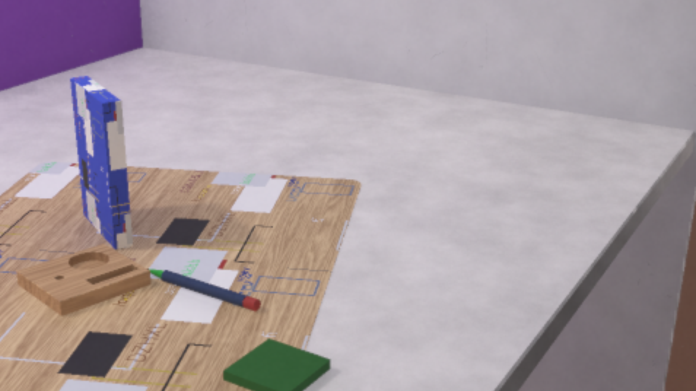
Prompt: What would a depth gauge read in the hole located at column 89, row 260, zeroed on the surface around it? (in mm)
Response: 8

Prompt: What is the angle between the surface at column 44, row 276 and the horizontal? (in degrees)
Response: 0

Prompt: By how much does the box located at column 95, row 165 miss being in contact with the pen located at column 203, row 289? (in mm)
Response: 59

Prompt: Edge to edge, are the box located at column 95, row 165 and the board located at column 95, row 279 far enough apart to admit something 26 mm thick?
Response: no

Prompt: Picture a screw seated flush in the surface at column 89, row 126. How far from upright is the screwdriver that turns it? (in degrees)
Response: 90

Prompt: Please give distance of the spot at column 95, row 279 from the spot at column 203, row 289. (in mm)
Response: 90

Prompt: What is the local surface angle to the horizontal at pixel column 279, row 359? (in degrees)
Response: 0

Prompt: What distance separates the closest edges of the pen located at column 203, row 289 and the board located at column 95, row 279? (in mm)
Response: 6

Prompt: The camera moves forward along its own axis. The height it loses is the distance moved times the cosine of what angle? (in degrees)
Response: 68

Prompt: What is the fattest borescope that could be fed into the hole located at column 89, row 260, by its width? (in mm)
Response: 34

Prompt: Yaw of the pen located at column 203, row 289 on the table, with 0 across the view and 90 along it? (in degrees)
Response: 32

